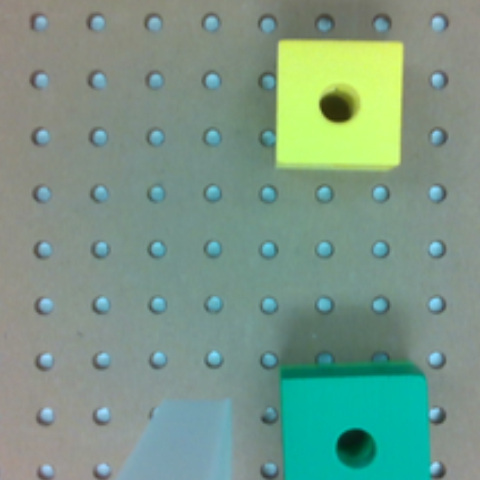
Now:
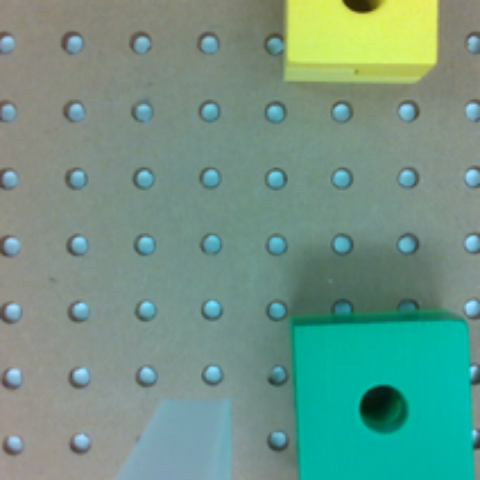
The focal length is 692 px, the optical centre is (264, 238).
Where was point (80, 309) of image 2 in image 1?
[102, 358]
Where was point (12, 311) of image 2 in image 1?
[45, 360]
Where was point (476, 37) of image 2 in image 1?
[438, 132]
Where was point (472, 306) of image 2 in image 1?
[434, 357]
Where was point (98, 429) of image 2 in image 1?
[117, 459]
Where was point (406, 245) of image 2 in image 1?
[379, 306]
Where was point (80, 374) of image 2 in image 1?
[102, 413]
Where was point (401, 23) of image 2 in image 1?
[371, 130]
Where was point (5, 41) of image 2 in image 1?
[41, 135]
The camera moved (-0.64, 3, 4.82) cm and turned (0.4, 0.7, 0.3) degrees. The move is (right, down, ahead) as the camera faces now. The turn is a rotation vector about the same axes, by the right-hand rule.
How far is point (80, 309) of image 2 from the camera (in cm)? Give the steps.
Same point in image 1: (102, 358)
Lens distortion: small
Corrected for the turn = (102, 358) rotated by (-0.4, -0.7, -0.3) degrees = (93, 364)
Disparity in y = 364 − 309 = 55 px
Pixels from centre = 364 − 238 = 126 px
Depth = (focal length × move down − pixels from centre × move ahead) / disparity = (692 × 3 − 126 × 4.82) / 55 = (2076 − 607.32) / 55 = 1468.68 / 55 = 26.7 cm
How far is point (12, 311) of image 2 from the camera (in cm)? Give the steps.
Same point in image 1: (45, 360)
Lens distortion: small
Corrected for the turn = (45, 360) rotated by (-0.4, -0.7, -0.3) degrees = (36, 367)
Disparity in y = 367 − 311 = 56 px
Pixels from centre = 367 − 238 = 129 px
Depth = (focal length × move down − pixels from centre × move ahead) / disparity = (692 × 3 − 129 × 4.82) / 56 = (2076 − 621.78) / 56 = 1454.22 / 56 = 26.0 cm
